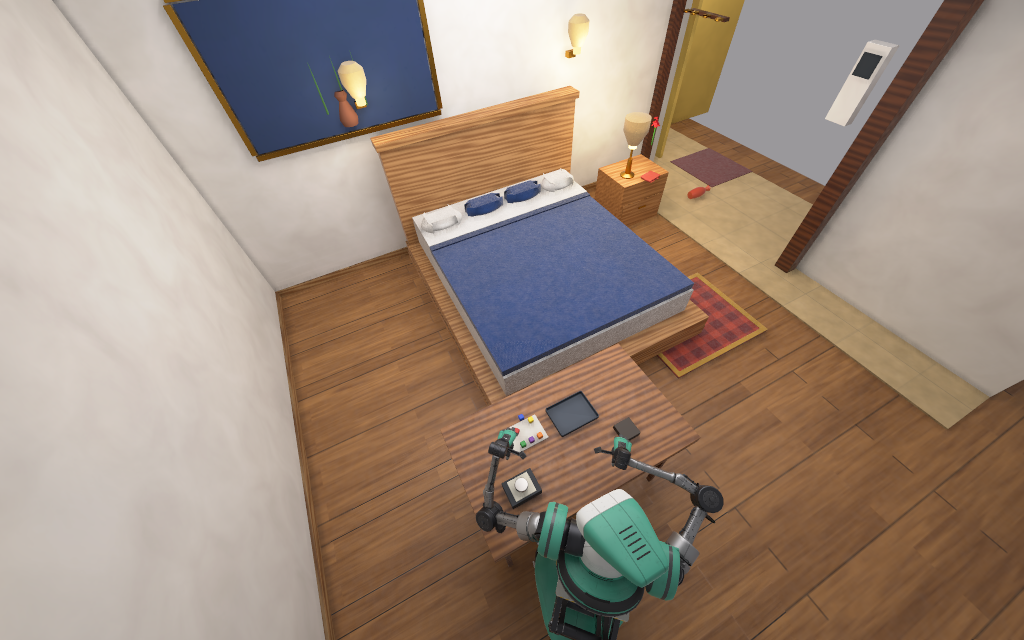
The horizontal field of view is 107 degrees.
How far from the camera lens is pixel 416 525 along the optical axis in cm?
250.4

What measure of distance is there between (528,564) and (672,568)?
1.301m

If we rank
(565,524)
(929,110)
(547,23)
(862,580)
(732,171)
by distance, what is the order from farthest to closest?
(732,171), (547,23), (929,110), (862,580), (565,524)

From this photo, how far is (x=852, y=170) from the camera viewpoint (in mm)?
2946

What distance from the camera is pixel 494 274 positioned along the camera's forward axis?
3117mm

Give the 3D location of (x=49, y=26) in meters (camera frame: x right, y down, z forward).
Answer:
(-2.388, -1.515, 1.966)

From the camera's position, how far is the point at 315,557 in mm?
2346

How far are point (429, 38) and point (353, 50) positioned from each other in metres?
0.586

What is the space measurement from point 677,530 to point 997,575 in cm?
175.7

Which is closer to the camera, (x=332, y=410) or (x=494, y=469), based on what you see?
(x=494, y=469)

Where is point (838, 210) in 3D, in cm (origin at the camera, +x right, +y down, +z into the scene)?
(279.6, -93.8, 326.0)

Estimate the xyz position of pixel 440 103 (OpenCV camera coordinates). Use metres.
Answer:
(-0.624, -1.889, 3.321)

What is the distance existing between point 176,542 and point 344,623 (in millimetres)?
1260

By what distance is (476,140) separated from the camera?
346.7 centimetres

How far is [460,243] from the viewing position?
3.394 m

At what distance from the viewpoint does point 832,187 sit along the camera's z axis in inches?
122.49

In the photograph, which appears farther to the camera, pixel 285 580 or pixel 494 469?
pixel 285 580

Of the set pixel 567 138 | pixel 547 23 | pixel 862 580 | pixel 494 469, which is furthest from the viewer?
pixel 567 138

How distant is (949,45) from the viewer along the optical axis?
2.330 m

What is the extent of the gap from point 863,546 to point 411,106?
14.646 ft

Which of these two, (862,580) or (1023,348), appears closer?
(862,580)

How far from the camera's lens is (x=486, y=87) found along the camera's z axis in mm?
3464

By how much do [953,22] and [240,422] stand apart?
475.0 cm
